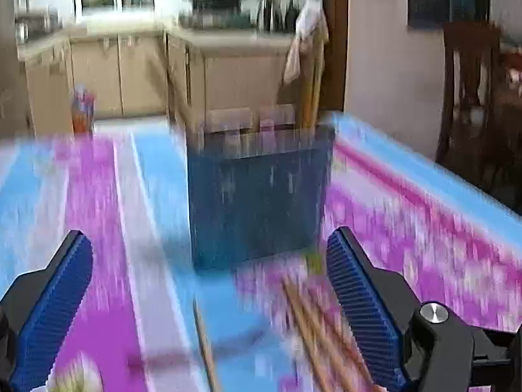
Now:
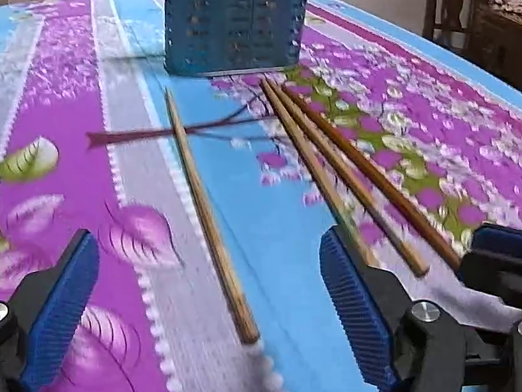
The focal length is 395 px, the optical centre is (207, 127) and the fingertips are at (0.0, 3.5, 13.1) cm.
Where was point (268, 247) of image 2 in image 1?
out of view
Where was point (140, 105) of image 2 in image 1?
[172, 324]
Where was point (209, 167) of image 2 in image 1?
out of view
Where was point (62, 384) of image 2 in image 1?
out of view
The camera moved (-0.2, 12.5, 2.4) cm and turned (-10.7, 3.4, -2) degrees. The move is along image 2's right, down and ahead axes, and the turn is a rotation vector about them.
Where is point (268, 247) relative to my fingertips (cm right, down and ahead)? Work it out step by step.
Same point in image 1: out of view, so can't triangulate
Estimated depth ~ 19.1 cm
Right of the camera ~ 3.1 cm
Down from the camera ~ 6.0 cm
From the fingertips = (right, down, depth) - fingertips = (3.1, 6.0, 19.1) - (0.0, 3.5, 13.1) = (3.1, 2.5, 6.0) cm
Between the fingers? no
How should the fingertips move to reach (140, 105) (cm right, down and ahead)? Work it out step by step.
Same point in image 1: (172, 324)
Lens distortion: too large to triangulate
Estimated depth ~ 32.2 cm
Right of the camera = (x - centre x) * depth / focal length = (140 - 207) * 32.2 / 395 = -5.5 cm
Down from the camera = (y - centre y) * depth / focal length = (105 - 127) * 32.2 / 395 = -1.8 cm
From the fingertips = (right, down, depth) - fingertips = (-5.5, -1.8, 32.2) - (0.0, 3.5, 13.1) = (-5.5, -5.3, 19.1) cm
Between the fingers? no
